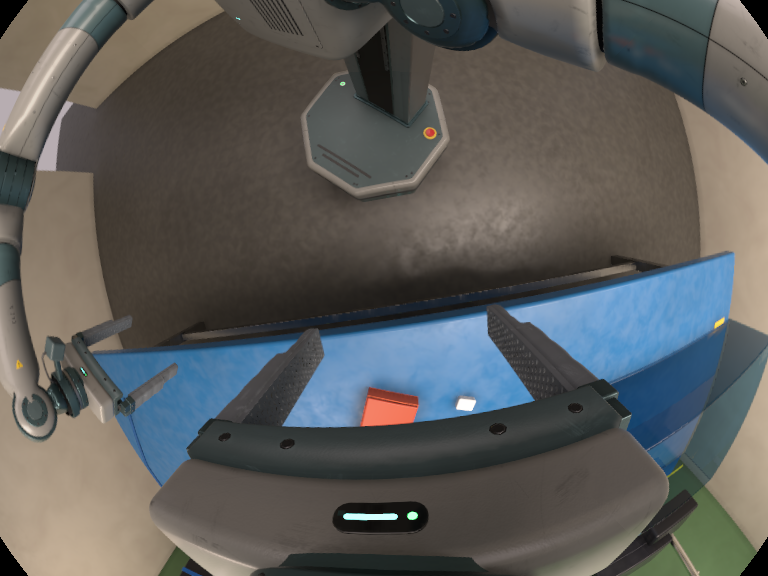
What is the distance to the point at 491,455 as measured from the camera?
0.053 metres

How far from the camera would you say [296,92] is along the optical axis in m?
1.107

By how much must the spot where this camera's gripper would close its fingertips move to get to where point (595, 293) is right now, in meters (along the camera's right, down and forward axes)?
(0.463, -0.021, 0.291)

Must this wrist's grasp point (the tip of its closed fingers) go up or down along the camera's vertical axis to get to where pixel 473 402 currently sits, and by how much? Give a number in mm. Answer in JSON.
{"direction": "down", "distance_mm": 217}

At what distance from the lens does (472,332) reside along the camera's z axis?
53.2 centimetres

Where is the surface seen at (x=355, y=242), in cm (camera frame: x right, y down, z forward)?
(-13.1, -21.0, 125.6)

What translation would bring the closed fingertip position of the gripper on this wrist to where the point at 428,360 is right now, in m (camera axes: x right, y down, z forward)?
(0.077, 0.116, 0.345)

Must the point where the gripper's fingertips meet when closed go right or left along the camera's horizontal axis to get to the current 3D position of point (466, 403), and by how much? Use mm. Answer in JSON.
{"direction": "right", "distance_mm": 165}

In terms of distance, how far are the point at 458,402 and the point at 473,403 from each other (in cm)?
3.5

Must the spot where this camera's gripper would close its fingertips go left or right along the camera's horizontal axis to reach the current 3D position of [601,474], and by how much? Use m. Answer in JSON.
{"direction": "right", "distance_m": 0.031}

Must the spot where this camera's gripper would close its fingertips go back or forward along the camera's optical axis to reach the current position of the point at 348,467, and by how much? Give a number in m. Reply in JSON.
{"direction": "back", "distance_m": 0.148}

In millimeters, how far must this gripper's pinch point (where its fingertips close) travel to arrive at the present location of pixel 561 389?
131

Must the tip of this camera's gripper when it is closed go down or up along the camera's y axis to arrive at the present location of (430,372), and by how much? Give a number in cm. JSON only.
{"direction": "down", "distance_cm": 14.4}

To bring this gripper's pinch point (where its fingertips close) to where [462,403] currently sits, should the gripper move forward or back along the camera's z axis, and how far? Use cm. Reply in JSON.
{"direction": "forward", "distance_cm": 34.3}

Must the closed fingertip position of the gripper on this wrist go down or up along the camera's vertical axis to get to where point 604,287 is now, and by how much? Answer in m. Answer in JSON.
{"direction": "up", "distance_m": 0.035}

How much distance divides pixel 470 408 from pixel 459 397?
0.039 meters

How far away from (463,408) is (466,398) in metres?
0.025

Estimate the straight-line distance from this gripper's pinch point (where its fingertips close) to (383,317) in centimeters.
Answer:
112.3

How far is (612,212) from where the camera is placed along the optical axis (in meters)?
1.122

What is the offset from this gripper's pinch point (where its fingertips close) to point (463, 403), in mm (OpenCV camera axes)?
(159, 218, 343)
